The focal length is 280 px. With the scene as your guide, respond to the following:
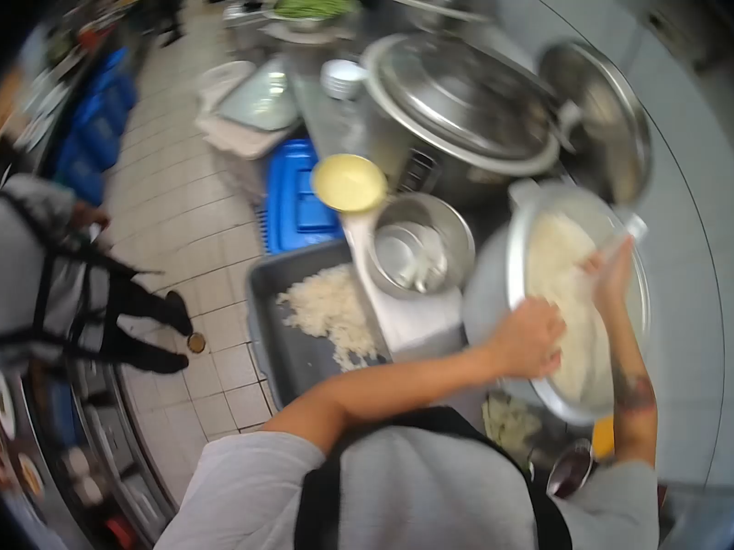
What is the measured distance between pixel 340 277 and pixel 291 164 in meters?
0.48

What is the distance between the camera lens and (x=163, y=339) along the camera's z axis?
3.942 ft

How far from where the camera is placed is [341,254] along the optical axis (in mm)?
779

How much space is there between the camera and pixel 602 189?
0.44 metres

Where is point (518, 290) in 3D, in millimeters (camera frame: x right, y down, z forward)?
(210, 20, 354)

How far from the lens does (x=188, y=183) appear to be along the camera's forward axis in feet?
5.13

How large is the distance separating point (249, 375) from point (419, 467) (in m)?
1.28

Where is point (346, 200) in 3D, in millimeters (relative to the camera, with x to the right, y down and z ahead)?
(-45, -158, 583)

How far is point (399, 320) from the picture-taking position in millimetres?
577

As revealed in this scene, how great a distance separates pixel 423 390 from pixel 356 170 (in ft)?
1.54

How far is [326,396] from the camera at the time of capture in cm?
27.5

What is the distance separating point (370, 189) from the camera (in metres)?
0.59

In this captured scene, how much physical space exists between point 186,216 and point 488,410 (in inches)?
74.05

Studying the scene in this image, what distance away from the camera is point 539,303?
0.32 metres

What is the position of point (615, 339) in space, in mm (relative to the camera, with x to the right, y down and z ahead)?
(347, 87, 273)

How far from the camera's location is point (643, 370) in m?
0.23

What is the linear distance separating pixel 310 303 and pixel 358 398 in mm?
531

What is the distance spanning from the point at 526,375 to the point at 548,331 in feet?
0.21
